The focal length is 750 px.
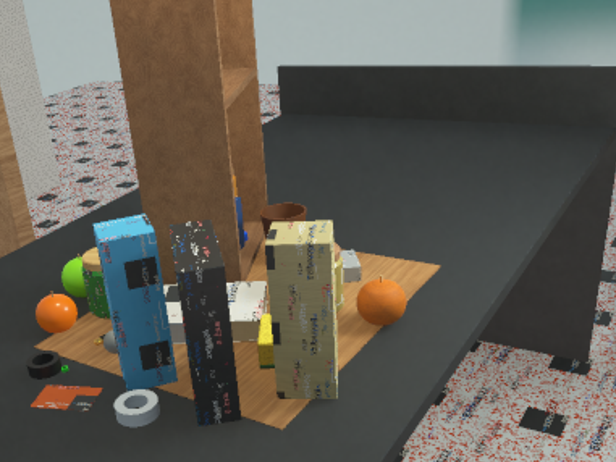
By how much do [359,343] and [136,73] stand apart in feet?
1.70

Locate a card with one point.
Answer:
(67, 398)

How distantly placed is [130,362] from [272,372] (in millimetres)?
193

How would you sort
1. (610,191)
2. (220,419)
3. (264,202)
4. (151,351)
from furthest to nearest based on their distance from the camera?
(610,191) → (264,202) → (151,351) → (220,419)

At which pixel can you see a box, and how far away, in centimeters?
[303, 309], 89.8 centimeters

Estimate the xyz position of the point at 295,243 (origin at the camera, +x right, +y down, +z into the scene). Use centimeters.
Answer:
(-1.6, 1.4, 87.0)

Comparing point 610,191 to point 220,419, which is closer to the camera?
point 220,419

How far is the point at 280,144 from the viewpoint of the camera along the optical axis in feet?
6.77

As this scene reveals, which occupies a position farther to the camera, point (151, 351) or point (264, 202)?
point (264, 202)

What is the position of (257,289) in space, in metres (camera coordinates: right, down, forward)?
(-0.078, 0.092, 1.168)

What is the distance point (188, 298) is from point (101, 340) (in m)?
0.33

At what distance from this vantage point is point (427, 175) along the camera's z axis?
1.74 meters

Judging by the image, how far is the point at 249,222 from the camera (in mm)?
1501

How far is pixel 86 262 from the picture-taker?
114.5cm

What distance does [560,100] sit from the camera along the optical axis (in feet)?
6.59

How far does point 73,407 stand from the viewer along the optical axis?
0.95 meters

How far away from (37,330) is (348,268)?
20.24 inches

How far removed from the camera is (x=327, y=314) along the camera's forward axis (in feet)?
2.95

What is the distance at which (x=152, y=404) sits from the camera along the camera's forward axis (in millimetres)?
917
